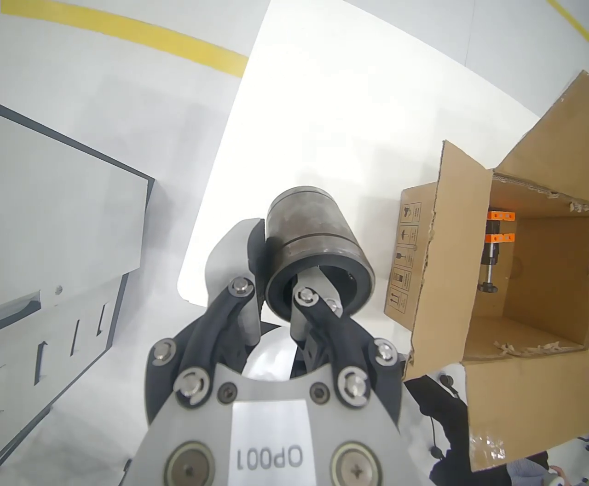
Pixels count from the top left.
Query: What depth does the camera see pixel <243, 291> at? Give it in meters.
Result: 0.092 meters.
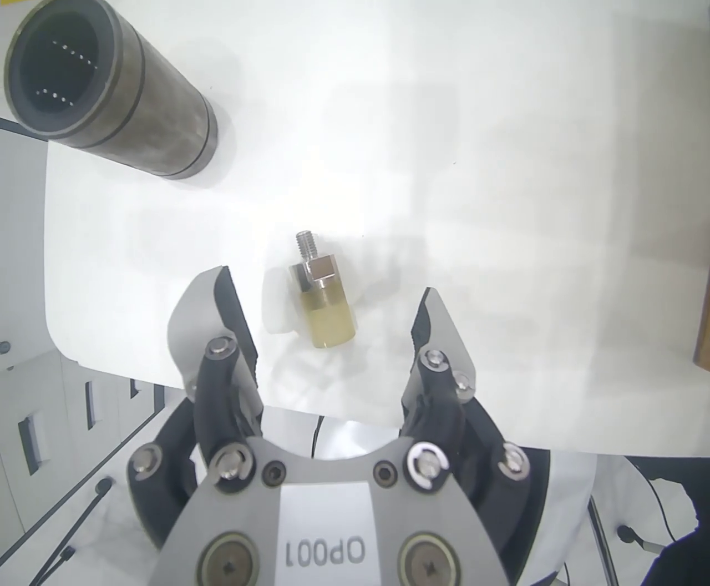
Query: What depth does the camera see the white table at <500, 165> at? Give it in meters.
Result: 0.140 meters.
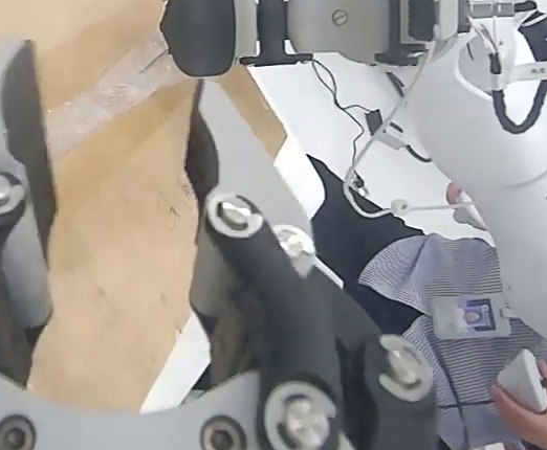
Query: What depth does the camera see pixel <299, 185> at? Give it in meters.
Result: 0.738 meters.
